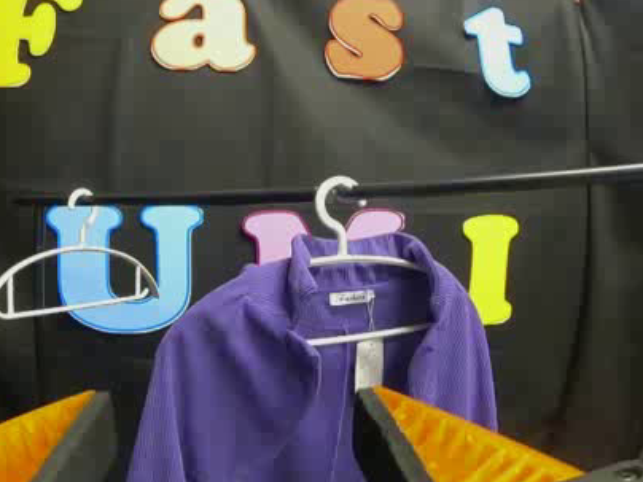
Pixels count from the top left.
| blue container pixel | not found |
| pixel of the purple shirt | (252, 439) |
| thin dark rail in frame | Y |
